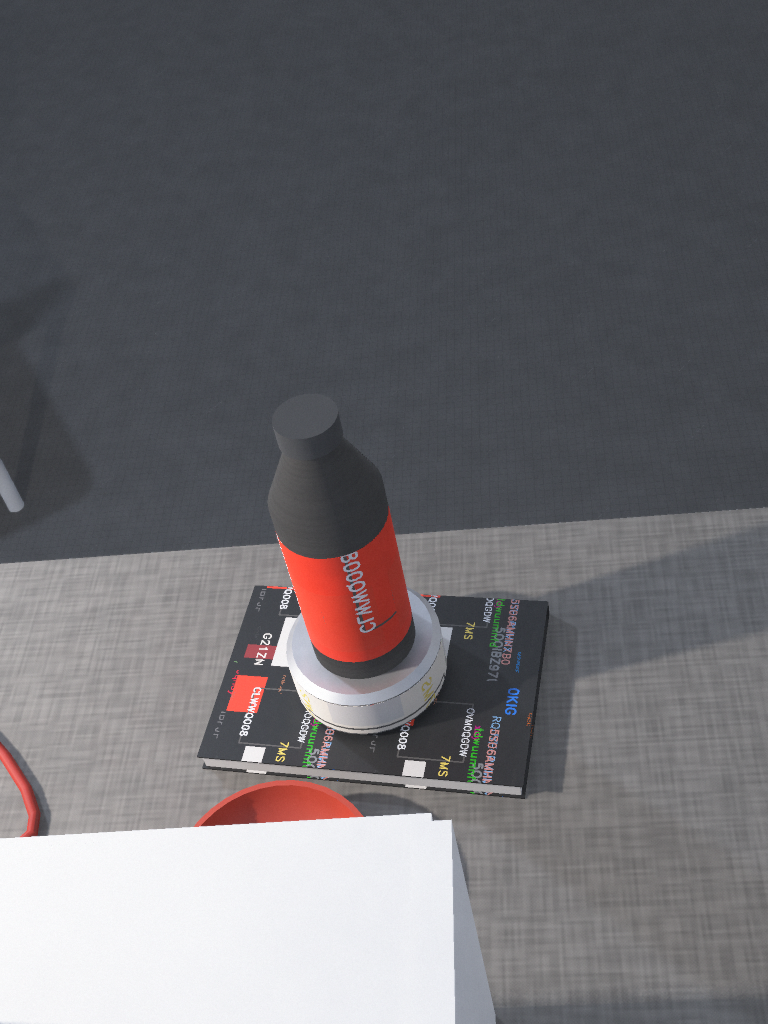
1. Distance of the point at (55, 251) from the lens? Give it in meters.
2.75 m.
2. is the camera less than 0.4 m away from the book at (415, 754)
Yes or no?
No.
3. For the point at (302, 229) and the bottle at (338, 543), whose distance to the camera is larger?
The point at (302, 229).
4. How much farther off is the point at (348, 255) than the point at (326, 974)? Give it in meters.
2.16 m.
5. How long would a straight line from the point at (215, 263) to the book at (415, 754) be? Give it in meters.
2.11 m.
